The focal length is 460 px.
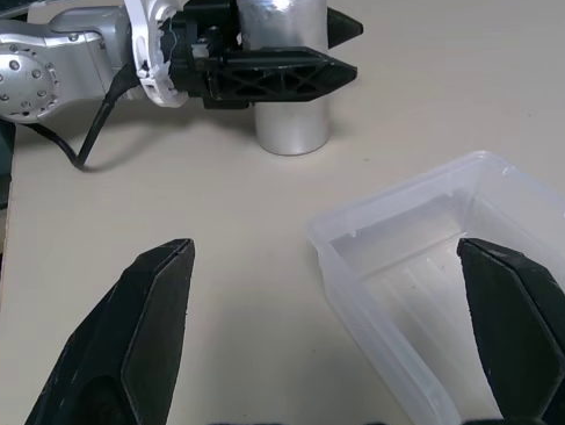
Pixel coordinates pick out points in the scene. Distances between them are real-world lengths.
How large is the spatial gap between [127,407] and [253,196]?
21.7 cm

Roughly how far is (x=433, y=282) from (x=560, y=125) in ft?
0.589

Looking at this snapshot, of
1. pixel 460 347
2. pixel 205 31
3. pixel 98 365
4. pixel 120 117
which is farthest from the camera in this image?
pixel 120 117

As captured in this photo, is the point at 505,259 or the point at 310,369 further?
the point at 310,369

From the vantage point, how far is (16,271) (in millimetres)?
258

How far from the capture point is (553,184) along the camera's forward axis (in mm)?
265

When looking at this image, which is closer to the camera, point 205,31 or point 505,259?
point 505,259

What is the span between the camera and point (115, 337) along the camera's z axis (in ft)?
0.268

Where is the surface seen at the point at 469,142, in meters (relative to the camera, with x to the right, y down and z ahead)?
(0.127, -0.048, 0.309)

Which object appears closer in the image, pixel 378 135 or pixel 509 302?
pixel 509 302

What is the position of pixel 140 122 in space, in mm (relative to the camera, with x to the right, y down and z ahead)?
(-119, -76, 390)

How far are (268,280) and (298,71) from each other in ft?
0.385

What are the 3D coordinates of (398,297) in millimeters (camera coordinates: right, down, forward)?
(54, 40, 211)

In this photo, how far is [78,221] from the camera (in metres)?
0.290

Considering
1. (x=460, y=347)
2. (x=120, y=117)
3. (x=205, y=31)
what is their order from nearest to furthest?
(x=460, y=347)
(x=205, y=31)
(x=120, y=117)

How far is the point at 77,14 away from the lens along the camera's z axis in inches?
11.57

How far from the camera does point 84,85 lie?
0.298 metres

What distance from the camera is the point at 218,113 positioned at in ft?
1.265

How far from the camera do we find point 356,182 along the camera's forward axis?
0.289 meters

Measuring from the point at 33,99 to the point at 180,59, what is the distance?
3.90 inches

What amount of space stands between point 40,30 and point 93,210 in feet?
0.375

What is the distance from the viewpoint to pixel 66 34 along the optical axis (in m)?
0.284

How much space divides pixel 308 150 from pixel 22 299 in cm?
19.3
